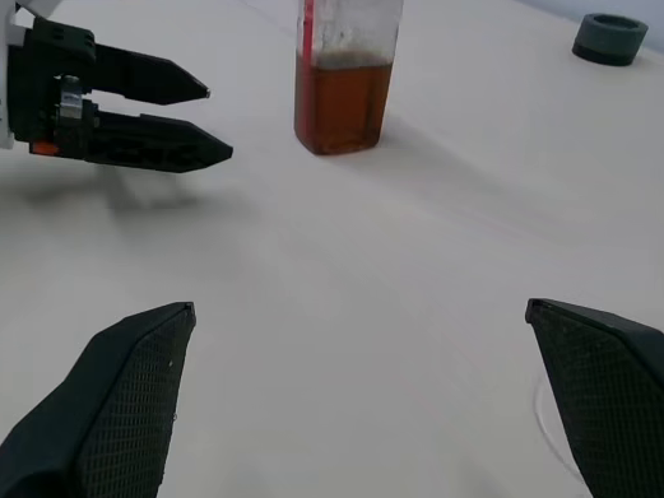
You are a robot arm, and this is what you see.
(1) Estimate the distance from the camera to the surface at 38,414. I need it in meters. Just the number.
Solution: 0.059
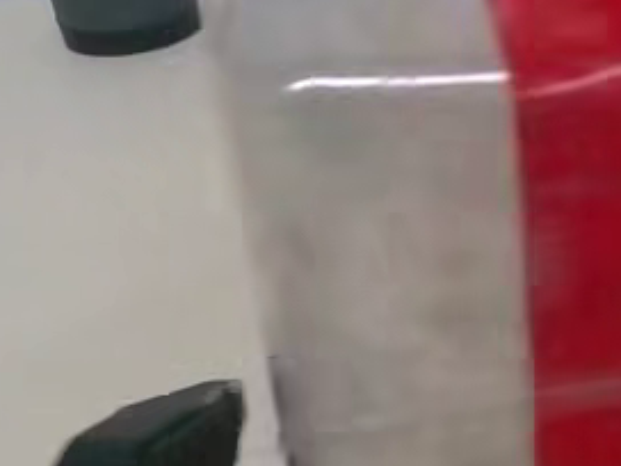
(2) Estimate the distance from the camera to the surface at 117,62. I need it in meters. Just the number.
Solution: 0.432
